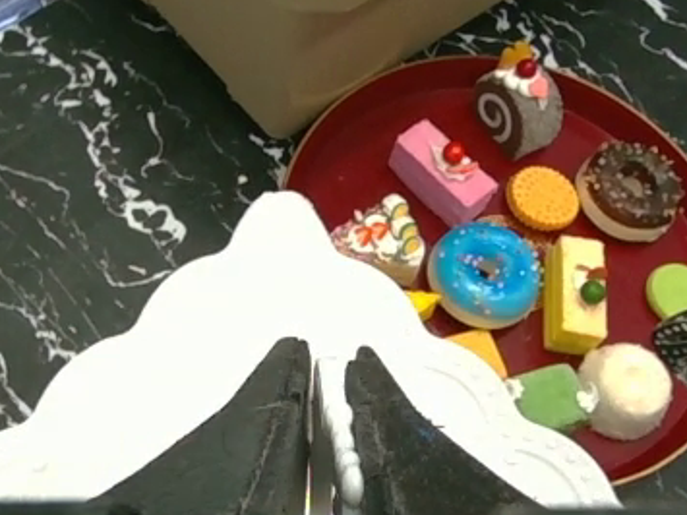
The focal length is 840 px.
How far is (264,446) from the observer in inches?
3.73

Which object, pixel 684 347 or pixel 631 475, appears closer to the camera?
pixel 684 347

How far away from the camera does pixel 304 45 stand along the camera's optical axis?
0.461 meters

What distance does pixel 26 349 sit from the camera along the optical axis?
0.470 meters

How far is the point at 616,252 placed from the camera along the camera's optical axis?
0.554 metres

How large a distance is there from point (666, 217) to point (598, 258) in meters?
0.068

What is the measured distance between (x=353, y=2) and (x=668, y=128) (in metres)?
0.315

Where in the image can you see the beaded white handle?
[333,421]

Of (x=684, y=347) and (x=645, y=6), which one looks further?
(x=645, y=6)

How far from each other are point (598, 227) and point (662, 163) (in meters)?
0.060

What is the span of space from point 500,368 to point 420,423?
1.307 ft

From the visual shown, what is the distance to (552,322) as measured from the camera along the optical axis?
1.653 ft

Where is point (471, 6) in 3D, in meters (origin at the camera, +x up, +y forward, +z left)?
(0.180, 0.601, -0.092)

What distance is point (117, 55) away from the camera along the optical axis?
573 mm

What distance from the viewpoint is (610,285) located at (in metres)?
0.543

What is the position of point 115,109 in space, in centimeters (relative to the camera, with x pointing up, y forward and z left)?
(9.8, 55.2, 15.1)

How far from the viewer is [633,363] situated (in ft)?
1.595
